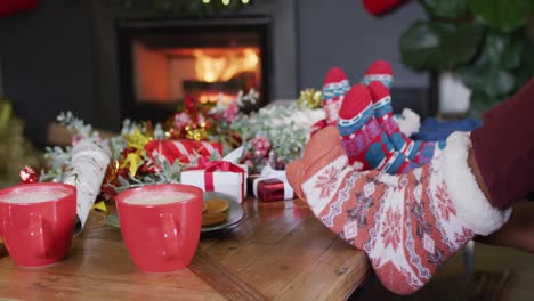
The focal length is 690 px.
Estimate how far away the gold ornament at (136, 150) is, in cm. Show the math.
Endpoints: (138, 129), (122, 168)
True size ≈ 7.3 cm
Size in the image = √((138 - 122)² + (168 - 129)²) = 42 px
Distance = focal length × true size / size in the image = 690 × 7.3 / 42 = 119.9 cm
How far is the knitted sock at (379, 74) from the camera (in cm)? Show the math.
Endpoints: (361, 79), (393, 79)
True size ≈ 6.7 cm
Size in the image = 393 - 361 = 32 px
Distance = focal length × true size / size in the image = 690 × 6.7 / 32 = 144.5 cm
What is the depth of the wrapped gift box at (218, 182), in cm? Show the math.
Endpoints: (181, 171), (247, 192)
True size ≈ 10.3 cm
Size in the image = √((247 - 181)² + (192 - 171)²) = 69 px
Distance = focal length × true size / size in the image = 690 × 10.3 / 69 = 103.0 cm
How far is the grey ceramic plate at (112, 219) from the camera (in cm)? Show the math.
Endpoints: (108, 224), (242, 204)
True size ≈ 17.9 cm
Size in the image = √((242 - 108)² + (224 - 204)²) = 135 px
Distance = focal length × true size / size in the image = 690 × 17.9 / 135 = 91.5 cm
